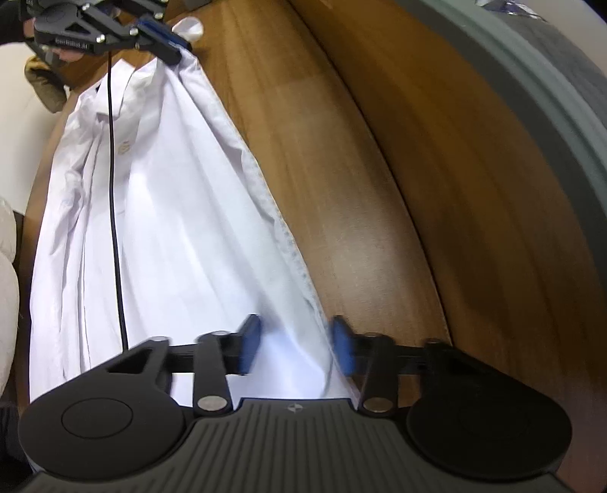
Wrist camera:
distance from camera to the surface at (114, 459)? Approx. 3.3 cm.
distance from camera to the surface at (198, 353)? Approx. 8.0 cm.
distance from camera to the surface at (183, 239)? Approx. 16.3 cm.
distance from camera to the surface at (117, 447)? Approx. 3.6 cm.
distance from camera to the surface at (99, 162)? Approx. 22.7 cm.
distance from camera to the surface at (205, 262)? Approx. 15.5 cm.
